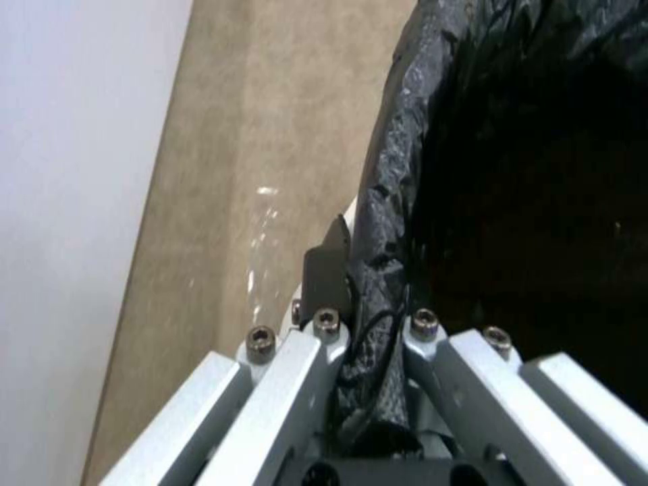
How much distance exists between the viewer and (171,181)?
1.892 ft

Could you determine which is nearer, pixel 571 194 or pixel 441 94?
pixel 441 94

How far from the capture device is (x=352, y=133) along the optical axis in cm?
63.8

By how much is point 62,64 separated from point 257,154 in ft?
0.989

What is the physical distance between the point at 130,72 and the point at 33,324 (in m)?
0.311

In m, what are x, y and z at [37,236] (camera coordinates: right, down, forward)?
(-0.285, -0.005, 0.321)

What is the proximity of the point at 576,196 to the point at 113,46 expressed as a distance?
1.788ft

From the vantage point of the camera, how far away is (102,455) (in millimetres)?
405

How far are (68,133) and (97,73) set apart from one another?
8.7 cm

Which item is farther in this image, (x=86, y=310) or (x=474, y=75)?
(x=86, y=310)

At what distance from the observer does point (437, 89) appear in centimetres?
12.4

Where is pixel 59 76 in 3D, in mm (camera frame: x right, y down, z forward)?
(-289, -135, 352)

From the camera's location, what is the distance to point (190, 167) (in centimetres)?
59.1

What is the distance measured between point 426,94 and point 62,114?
40.7 centimetres

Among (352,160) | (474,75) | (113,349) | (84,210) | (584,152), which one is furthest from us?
(352,160)

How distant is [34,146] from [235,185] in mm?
289

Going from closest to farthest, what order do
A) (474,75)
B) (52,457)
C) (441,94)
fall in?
(441,94), (474,75), (52,457)

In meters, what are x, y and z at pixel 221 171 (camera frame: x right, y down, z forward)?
(-0.185, -0.096, 0.590)

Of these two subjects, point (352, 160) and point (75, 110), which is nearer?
point (75, 110)

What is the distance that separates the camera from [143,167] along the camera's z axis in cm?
53.2

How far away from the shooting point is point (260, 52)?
0.725 m

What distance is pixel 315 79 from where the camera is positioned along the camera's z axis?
0.697 m

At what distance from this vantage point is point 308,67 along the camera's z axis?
712mm
